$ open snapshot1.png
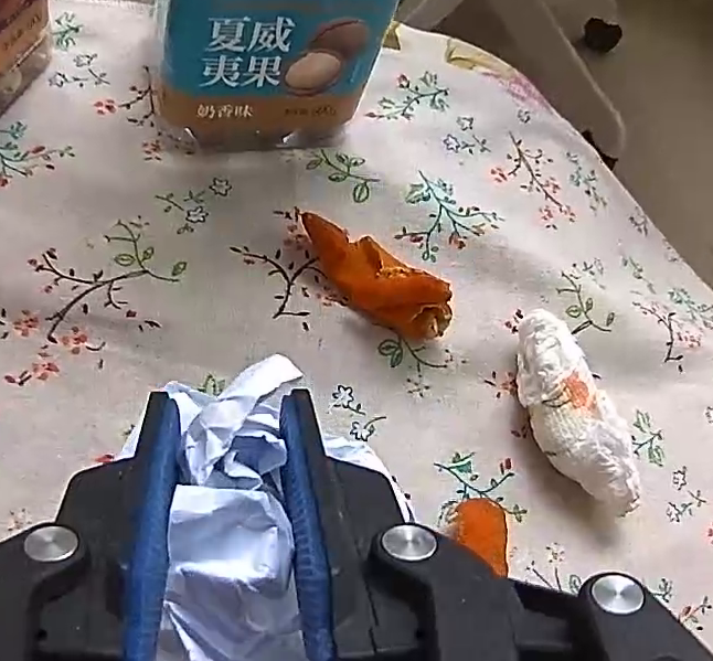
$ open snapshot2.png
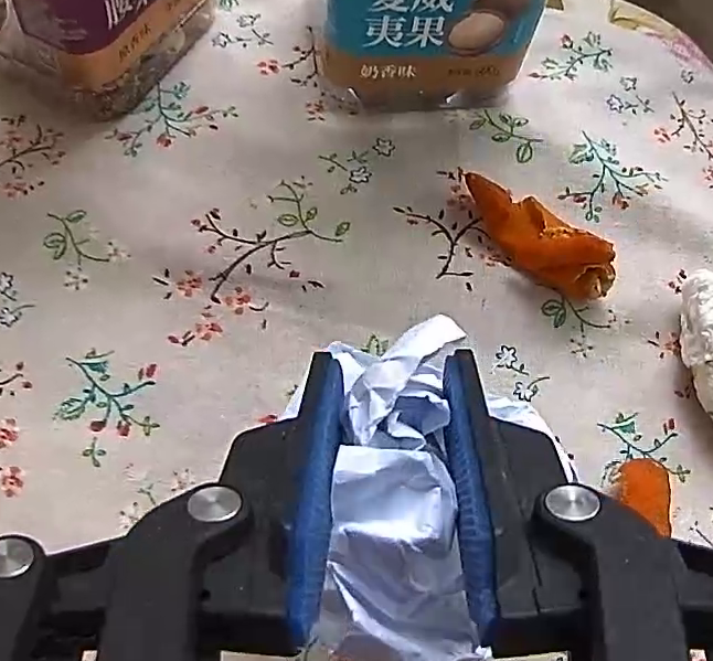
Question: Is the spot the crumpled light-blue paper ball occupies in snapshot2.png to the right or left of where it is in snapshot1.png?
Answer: right

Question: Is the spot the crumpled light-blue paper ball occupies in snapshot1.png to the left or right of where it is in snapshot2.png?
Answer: left

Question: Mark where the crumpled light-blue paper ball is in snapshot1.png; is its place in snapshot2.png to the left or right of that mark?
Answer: right

